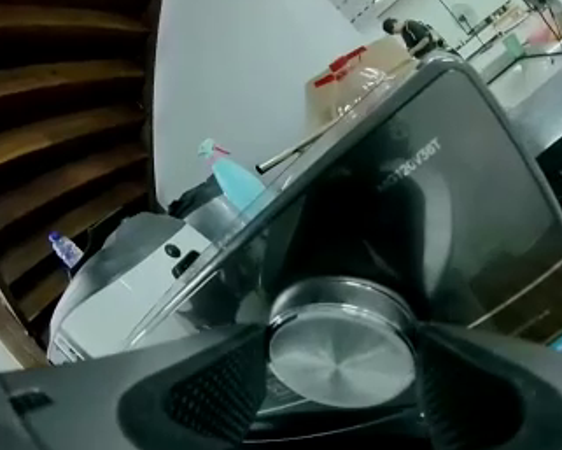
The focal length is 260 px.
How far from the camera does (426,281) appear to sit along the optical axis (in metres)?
0.091

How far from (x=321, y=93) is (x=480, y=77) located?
1428 millimetres

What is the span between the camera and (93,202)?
63.34 inches

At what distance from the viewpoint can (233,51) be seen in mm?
1401

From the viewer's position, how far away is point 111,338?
0.625m

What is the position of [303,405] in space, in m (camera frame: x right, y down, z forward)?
(0.010, 0.110, 0.148)

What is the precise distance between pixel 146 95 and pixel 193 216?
1.006 meters

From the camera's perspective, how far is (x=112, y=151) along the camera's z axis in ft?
5.282

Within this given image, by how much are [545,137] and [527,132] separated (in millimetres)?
74

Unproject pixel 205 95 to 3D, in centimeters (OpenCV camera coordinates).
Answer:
(-49.6, -79.2, 155.2)

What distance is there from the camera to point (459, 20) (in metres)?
4.073

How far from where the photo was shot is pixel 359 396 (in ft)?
0.319

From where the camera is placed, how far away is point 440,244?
8.4cm

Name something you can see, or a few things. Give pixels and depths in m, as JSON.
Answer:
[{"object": "metal dial", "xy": [342, 356], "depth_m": 0.093}, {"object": "dark grey washing machine", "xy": [480, 189], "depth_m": 0.072}]

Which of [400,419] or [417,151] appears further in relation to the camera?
[400,419]

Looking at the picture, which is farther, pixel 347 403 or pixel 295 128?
pixel 295 128

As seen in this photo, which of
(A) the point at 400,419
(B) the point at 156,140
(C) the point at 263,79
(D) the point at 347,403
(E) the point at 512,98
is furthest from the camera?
(B) the point at 156,140

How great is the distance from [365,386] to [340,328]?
0.101ft
